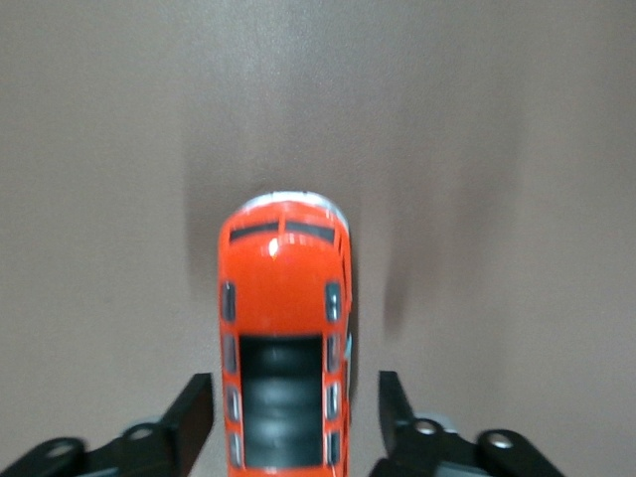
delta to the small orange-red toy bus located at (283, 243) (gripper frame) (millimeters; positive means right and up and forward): [-3, +64, -24]
